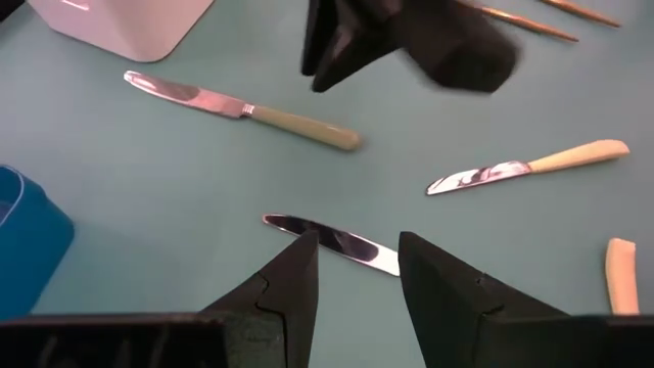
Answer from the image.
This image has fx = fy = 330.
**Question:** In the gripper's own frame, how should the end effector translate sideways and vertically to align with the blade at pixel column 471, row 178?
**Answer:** The sideways and vertical offset from the gripper's axis to the blade at pixel column 471, row 178 is 113 mm to the right and 36 mm down.

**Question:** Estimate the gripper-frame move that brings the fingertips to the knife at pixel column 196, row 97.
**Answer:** The hand-frame displacement from the fingertips to the knife at pixel column 196, row 97 is 128 mm to the left, 31 mm up and 202 mm forward.

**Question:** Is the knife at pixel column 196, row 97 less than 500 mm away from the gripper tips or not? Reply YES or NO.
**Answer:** YES.

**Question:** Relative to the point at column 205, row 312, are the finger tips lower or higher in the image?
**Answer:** In the image, the finger tips appear higher than the point at column 205, row 312.

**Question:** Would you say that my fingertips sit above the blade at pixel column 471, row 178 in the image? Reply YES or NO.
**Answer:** NO.

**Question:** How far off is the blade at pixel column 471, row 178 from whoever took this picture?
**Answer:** Somewhere near 290 mm.

